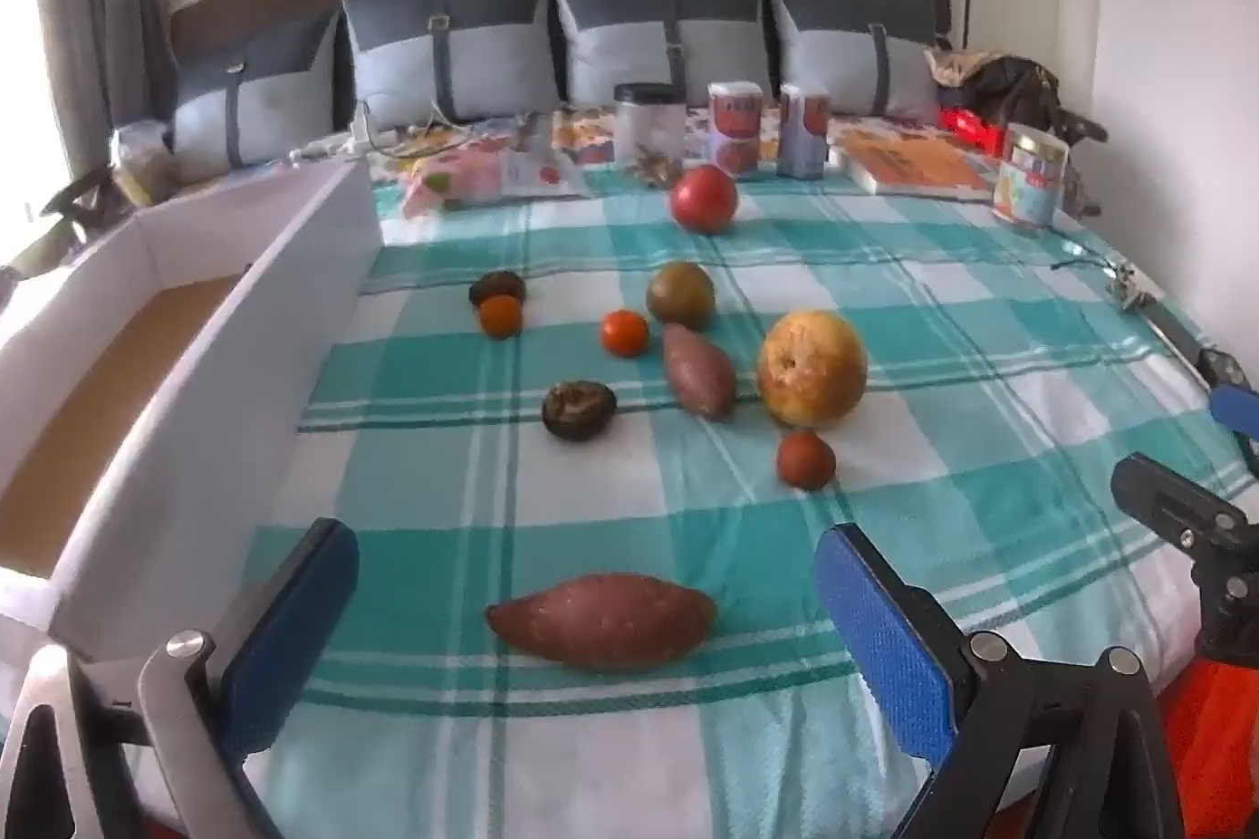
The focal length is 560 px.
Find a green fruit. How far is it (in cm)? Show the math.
Location: (682, 295)
Endpoints: (648, 286), (714, 300)
Apparent size = sqrt((714 - 648)^2 + (300 - 286)^2) = 67 px
True size ≈ 4.6 cm
Depth = focal length * true size / apparent size = 560 * 4.6 / 67 = 38.4 cm
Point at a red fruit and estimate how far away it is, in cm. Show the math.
Location: (703, 201)
Endpoints: (675, 185), (734, 214)
Apparent size = sqrt((734 - 675)^2 + (214 - 185)^2) = 66 px
True size ≈ 6.1 cm
Depth = focal length * true size / apparent size = 560 * 6.1 / 66 = 51.8 cm
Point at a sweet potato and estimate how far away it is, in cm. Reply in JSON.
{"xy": [601, 619], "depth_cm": 19.3}
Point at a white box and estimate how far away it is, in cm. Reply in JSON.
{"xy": [154, 553], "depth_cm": 17.2}
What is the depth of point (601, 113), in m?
1.266
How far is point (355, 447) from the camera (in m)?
0.316
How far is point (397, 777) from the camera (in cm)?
16.6
